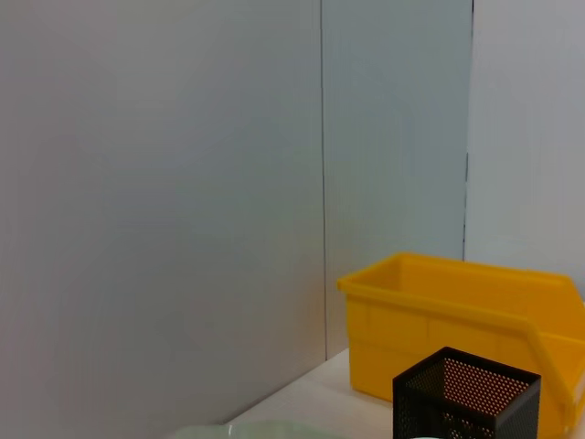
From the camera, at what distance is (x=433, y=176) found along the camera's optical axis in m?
0.83

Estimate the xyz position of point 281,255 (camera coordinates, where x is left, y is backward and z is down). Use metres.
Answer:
(0.005, -0.572, 0.035)

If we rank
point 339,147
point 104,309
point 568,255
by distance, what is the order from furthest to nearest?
point 568,255 > point 339,147 > point 104,309

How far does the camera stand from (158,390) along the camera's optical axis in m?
0.47

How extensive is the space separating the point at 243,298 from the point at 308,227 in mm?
116

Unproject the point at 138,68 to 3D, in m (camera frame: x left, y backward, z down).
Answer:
(0.111, -0.420, -0.115)

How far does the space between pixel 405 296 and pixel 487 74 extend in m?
0.52

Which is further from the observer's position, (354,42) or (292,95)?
(354,42)

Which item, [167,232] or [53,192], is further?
[167,232]

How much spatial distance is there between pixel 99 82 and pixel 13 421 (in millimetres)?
240

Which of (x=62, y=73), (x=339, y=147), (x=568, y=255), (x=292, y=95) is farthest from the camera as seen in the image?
(x=568, y=255)

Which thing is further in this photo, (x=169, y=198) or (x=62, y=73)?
(x=169, y=198)

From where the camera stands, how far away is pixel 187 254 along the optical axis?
0.48 metres

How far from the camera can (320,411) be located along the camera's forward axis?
1.806 feet

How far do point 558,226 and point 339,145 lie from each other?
0.45 metres

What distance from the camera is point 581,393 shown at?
19.41 inches

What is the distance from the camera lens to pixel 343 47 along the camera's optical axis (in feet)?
2.03

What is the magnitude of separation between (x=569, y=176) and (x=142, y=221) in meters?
0.69

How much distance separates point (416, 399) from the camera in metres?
0.36

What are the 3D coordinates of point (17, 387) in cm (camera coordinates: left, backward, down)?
(18.1, -38.0, 11.2)

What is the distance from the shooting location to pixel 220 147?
492 millimetres

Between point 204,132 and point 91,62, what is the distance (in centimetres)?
11.2

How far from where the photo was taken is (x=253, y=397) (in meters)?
0.56
